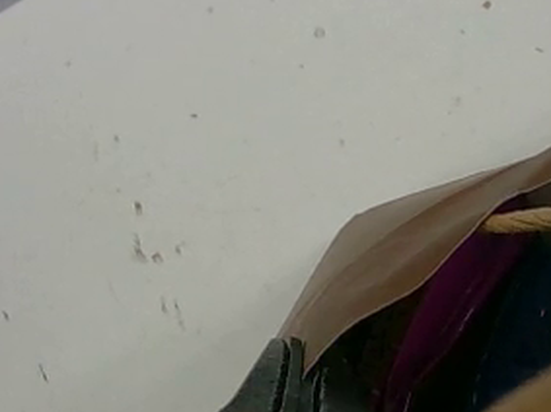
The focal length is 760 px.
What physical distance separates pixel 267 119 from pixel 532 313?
291 mm

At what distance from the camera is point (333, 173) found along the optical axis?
1.529 feet

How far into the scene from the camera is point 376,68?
19.16 inches

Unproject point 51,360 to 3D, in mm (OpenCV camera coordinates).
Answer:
(-136, 95, 468)

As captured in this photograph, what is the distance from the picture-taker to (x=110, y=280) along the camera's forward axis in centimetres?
47.9

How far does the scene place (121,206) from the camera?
0.497m

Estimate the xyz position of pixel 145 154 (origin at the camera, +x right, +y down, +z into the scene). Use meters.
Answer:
(-0.084, -0.033, 0.508)

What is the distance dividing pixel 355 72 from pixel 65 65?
0.684 feet

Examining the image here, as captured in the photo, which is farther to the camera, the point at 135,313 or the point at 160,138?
the point at 160,138

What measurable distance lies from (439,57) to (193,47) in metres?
0.167

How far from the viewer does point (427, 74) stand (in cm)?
47.5

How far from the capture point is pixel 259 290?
1.475ft

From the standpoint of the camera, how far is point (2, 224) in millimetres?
517

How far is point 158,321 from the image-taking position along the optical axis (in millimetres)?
459

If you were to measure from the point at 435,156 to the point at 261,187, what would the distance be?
10.8 centimetres

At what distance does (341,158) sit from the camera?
46.8 centimetres

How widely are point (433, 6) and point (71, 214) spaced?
0.885 ft

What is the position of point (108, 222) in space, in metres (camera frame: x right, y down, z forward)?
(-0.106, 0.011, 0.495)

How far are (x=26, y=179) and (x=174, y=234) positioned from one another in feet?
0.388
